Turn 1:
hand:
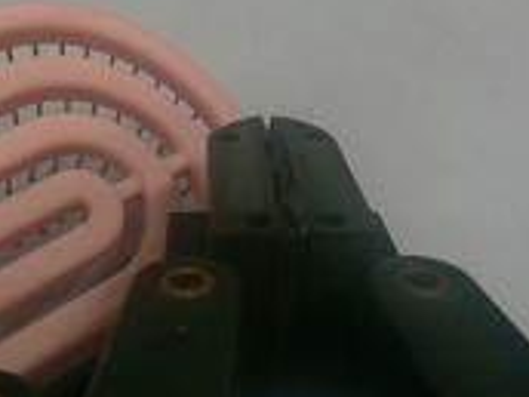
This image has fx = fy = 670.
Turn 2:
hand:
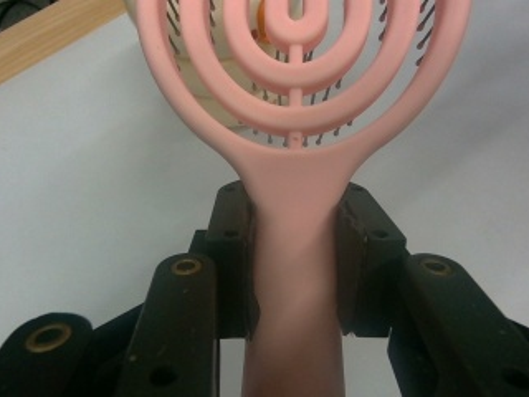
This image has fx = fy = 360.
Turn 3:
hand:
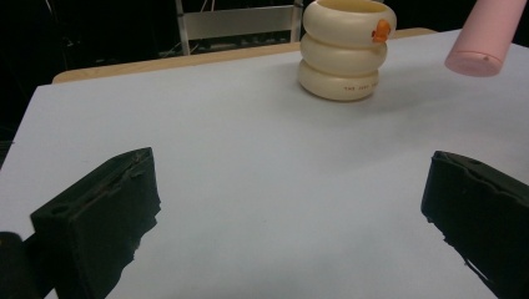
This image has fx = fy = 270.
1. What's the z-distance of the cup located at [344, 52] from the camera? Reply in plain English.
In camera coordinates, the cup located at [344, 52] has a depth of 29.2 cm.
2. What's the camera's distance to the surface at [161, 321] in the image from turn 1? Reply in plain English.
Judging by eye, the surface at [161, 321] in the image from turn 1 is 6.6 cm from the camera.
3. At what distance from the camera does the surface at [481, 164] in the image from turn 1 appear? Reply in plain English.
The estimated depth of the surface at [481, 164] in the image from turn 1 from the camera is 15.5 cm.
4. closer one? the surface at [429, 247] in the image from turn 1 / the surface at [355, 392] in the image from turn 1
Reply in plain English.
The surface at [429, 247] in the image from turn 1 and the surface at [355, 392] in the image from turn 1 differ in depth, and the closer of them is the surface at [355, 392] in the image from turn 1.
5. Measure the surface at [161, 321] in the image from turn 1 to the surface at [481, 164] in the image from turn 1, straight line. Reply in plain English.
distance from the surface at [161, 321] in the image from turn 1 to the surface at [481, 164] in the image from turn 1 is roughly 10.9 cm
